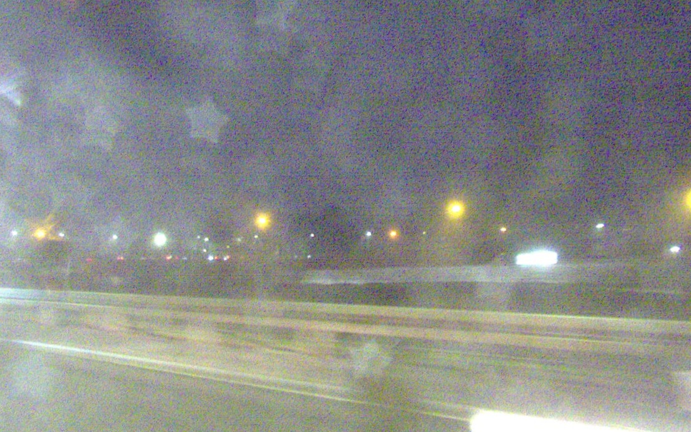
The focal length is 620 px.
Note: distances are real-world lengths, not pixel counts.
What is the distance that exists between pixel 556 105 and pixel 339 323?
8.58 metres

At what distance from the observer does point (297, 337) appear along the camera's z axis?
9.93 meters

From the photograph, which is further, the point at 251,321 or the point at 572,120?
the point at 572,120

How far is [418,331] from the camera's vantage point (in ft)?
20.8

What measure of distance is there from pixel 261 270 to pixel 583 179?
711 centimetres

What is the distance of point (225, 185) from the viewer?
21.8 metres

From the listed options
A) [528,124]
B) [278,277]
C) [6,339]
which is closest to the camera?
[6,339]

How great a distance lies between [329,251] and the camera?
13.6 m

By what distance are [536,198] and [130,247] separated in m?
11.7

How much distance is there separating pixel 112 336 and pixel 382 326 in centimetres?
488

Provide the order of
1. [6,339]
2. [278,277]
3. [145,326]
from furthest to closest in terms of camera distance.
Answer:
[278,277] > [145,326] > [6,339]

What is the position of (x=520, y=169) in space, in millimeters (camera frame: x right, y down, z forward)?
(3806, -991, 14155)

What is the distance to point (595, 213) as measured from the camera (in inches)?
495

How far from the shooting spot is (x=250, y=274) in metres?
13.6

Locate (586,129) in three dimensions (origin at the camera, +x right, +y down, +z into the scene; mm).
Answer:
(4688, -1625, 12805)

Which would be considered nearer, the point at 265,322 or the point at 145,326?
the point at 265,322

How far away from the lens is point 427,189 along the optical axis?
44.2ft

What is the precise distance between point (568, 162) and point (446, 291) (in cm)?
321

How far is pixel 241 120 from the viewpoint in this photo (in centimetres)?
243

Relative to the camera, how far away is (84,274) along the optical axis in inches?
718

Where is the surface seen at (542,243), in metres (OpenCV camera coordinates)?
(3.81, 0.53, 12.57)

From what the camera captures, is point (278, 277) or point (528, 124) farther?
point (278, 277)

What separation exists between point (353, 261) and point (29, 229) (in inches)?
766
